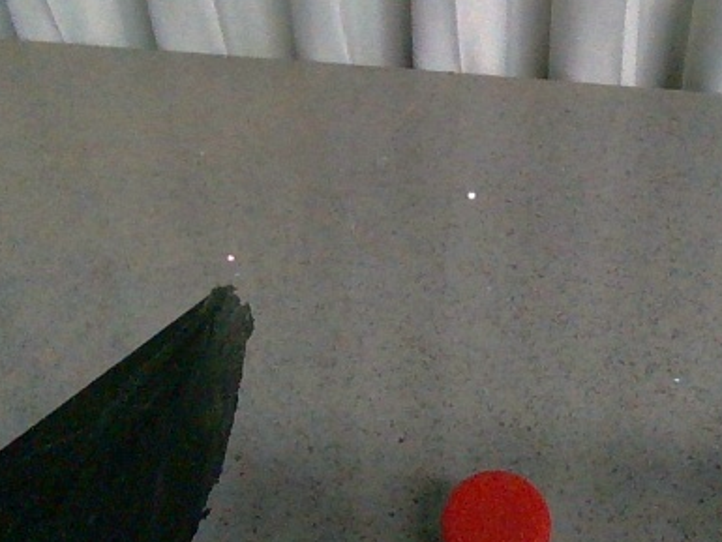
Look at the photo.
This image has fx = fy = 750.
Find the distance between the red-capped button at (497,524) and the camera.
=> 0.255 m
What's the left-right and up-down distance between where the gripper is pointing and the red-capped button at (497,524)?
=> 0.001 m left; 0.166 m down
